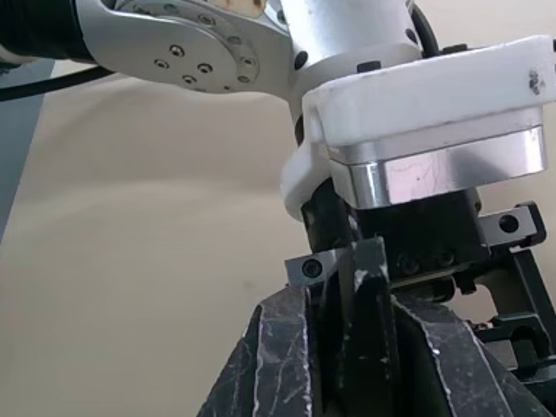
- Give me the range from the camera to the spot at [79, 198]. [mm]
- 258mm
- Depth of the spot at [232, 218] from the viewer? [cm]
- 23.8cm
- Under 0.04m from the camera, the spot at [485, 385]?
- no
